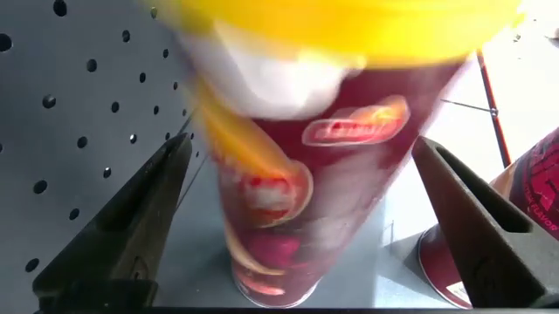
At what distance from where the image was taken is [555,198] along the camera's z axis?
123mm

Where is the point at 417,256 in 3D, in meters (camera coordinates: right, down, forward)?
(0.101, 0.071, 0.209)

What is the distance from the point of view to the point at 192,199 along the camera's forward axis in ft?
0.714

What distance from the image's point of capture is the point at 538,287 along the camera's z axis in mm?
63

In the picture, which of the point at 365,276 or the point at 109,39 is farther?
the point at 365,276

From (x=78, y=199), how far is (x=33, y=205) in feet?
0.069

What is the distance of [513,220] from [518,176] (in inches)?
3.27

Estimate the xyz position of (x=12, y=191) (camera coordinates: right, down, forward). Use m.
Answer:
(-0.096, 0.011, 0.101)

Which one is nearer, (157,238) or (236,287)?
(157,238)

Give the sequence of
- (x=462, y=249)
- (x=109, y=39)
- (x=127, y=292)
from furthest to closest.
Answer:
(x=109, y=39), (x=462, y=249), (x=127, y=292)

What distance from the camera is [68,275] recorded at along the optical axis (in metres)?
0.064

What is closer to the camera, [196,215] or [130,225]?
[130,225]

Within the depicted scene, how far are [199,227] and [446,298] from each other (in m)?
0.180

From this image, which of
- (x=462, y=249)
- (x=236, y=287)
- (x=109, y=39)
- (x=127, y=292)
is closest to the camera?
(x=127, y=292)

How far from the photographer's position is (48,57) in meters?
0.102

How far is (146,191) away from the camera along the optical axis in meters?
0.091

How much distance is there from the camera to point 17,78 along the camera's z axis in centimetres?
9.4

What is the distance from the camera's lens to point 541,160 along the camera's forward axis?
0.132m

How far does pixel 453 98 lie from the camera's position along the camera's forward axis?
32.4 cm

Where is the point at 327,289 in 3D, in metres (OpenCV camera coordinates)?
(0.033, 0.087, 0.192)

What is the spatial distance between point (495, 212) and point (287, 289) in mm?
101

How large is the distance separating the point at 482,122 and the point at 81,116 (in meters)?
0.351

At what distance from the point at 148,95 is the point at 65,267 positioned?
0.384 feet
